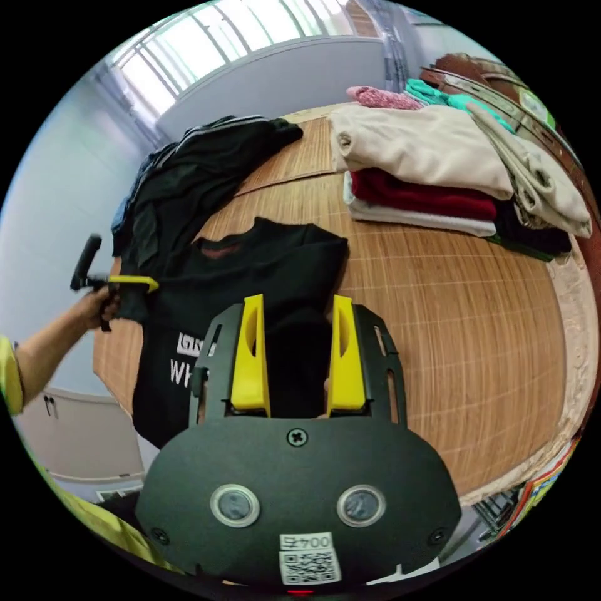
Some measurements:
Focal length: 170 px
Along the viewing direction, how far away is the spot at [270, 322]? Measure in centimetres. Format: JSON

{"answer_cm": 23.2}

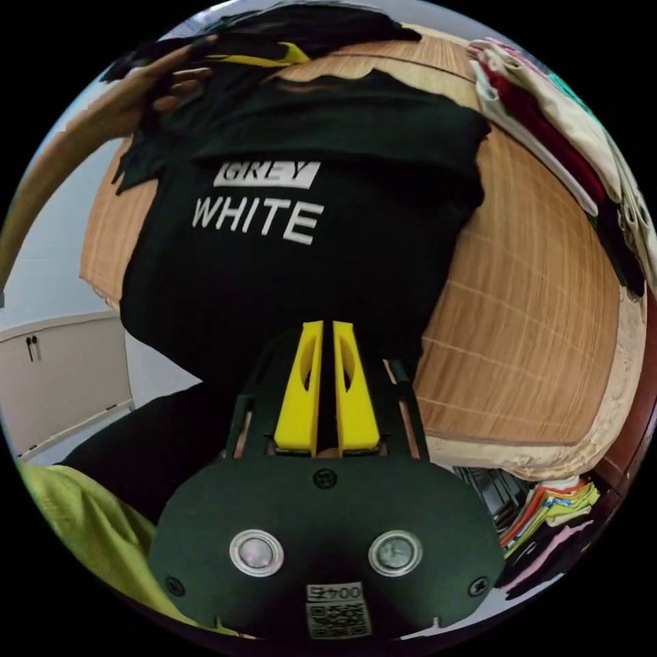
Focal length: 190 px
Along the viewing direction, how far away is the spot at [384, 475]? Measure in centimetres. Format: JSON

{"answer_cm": 4.4}

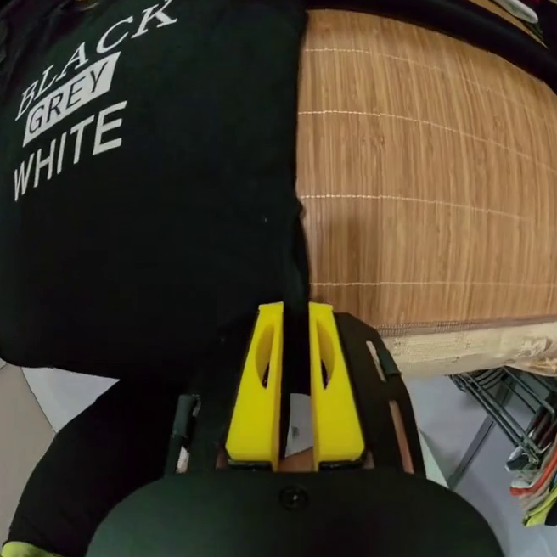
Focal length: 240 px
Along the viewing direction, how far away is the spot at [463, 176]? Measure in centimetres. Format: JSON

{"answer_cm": 13.8}

